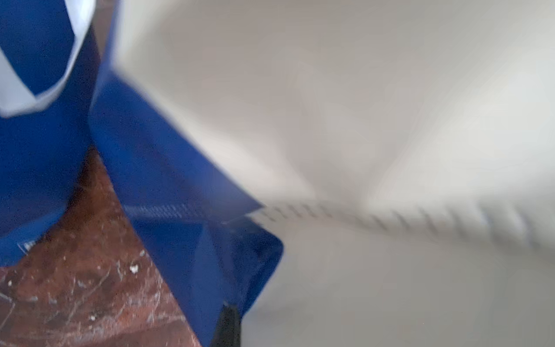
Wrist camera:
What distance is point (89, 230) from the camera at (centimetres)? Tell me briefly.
The distance between the lens and point (89, 230) is 23.2 centimetres.
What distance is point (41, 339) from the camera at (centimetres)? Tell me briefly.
The distance between the lens and point (41, 339) is 19.8 centimetres.
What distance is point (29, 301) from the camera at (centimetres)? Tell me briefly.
The distance between the lens and point (29, 301) is 20.2 centimetres.
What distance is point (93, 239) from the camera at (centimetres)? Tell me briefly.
The distance between the lens and point (93, 239) is 23.1 centimetres.
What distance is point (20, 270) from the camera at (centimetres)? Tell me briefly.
The distance between the lens and point (20, 270) is 20.6 centimetres.
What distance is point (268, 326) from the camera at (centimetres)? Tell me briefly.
The distance between the lens and point (268, 326) is 7.4 centimetres.
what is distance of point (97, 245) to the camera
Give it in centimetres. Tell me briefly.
Along the camera's viewing axis, point (97, 245) is 23.1 centimetres out.
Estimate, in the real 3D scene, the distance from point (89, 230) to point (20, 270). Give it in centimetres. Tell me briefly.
The direct distance between point (89, 230) and point (20, 270) works out to 5.3 centimetres.
